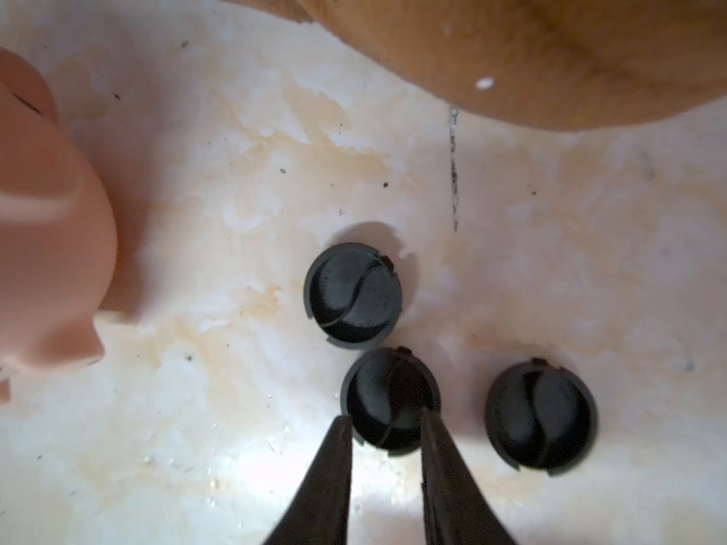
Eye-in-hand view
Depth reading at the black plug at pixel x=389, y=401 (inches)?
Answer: It's 4.5 inches away.
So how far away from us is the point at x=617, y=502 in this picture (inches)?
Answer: 4.1 inches, roughly.
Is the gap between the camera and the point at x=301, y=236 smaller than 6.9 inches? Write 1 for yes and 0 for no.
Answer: 1
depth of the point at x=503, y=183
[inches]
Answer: The camera is 4.3 inches from the point at x=503, y=183.
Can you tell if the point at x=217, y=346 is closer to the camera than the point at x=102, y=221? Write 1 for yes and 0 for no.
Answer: 0
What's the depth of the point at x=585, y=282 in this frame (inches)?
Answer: About 4.2 inches from the camera.
